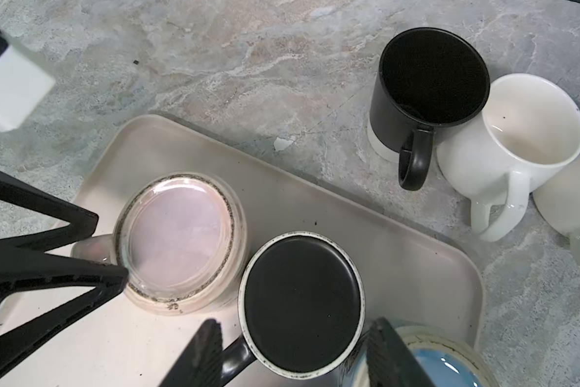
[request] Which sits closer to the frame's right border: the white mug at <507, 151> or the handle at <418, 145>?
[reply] the white mug
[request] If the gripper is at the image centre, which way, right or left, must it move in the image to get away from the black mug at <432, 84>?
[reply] left
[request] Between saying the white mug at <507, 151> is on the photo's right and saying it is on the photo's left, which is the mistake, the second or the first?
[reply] the second
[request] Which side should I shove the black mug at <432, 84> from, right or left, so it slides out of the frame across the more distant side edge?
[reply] right
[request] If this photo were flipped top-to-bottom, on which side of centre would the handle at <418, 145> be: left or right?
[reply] right
